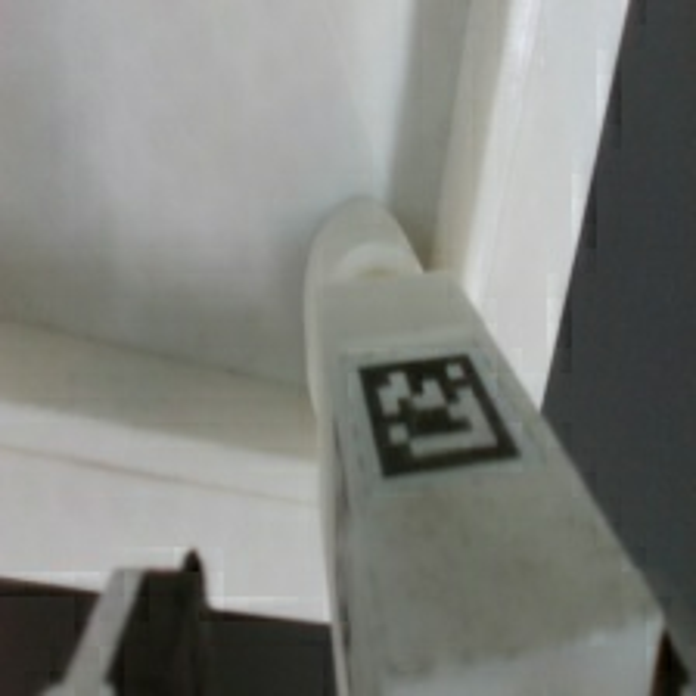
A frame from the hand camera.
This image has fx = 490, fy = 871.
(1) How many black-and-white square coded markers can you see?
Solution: There is one black-and-white coded marker in view.
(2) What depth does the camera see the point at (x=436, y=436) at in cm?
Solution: 7.3 centimetres.
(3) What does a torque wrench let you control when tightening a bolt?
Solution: The amount of turning force
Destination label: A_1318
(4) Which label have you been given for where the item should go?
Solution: The item should go to A_1318.
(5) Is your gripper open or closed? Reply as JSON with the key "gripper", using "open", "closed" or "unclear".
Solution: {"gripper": "unclear"}
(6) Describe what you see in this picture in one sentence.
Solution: A pale gripper finger with a black-and-white square marker on it reaches into the corner of a white, raised-edged surface, with dark areas beyond the edges.
